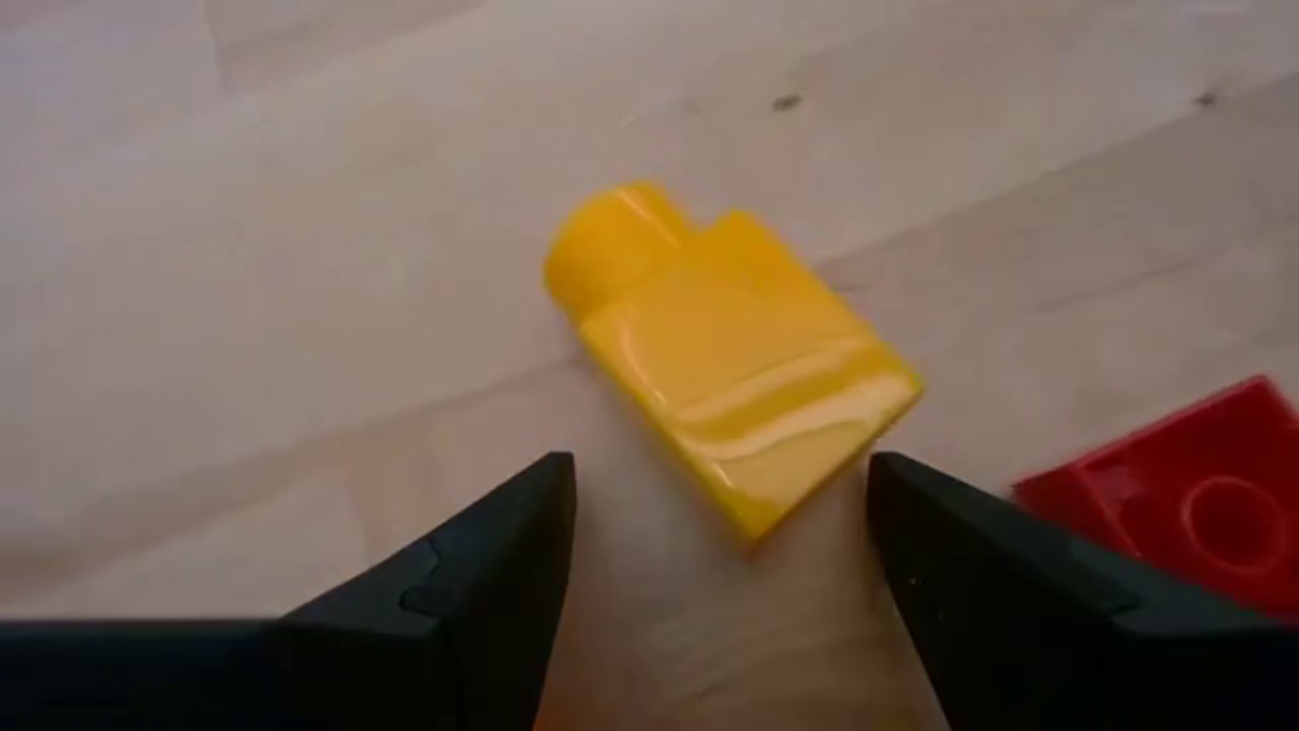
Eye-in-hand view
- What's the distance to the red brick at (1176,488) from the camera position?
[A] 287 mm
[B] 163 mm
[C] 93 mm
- C
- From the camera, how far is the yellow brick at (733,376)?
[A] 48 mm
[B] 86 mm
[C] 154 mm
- B
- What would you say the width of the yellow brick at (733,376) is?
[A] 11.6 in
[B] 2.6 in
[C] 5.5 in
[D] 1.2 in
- D
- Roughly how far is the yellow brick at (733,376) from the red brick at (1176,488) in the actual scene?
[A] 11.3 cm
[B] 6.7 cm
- B
